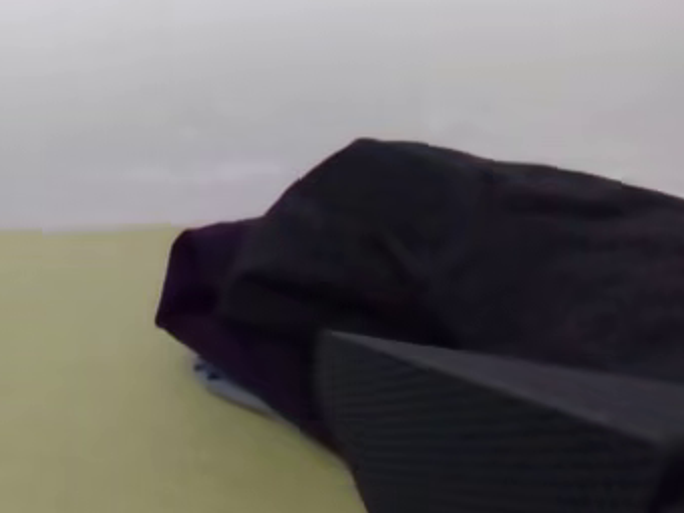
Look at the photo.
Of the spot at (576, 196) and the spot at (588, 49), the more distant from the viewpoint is the spot at (588, 49).
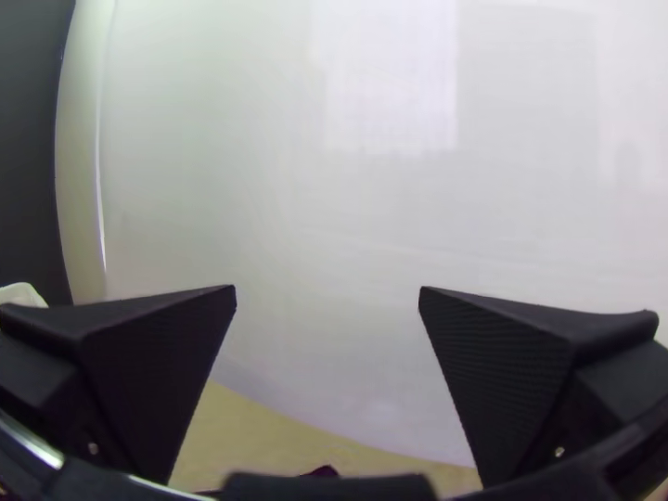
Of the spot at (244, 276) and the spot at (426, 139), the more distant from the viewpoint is the spot at (244, 276).
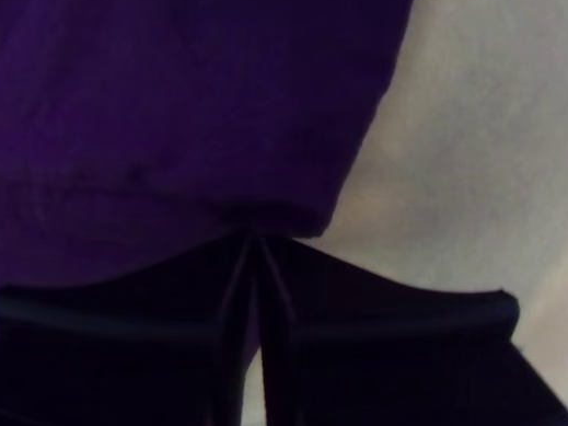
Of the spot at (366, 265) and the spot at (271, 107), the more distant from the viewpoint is the spot at (366, 265).
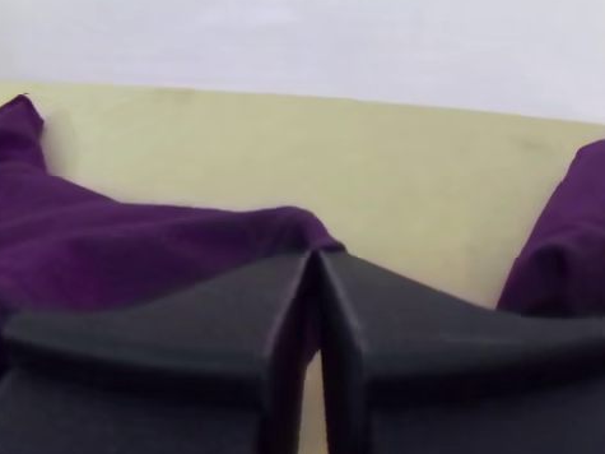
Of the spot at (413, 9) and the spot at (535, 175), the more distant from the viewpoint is the spot at (413, 9).
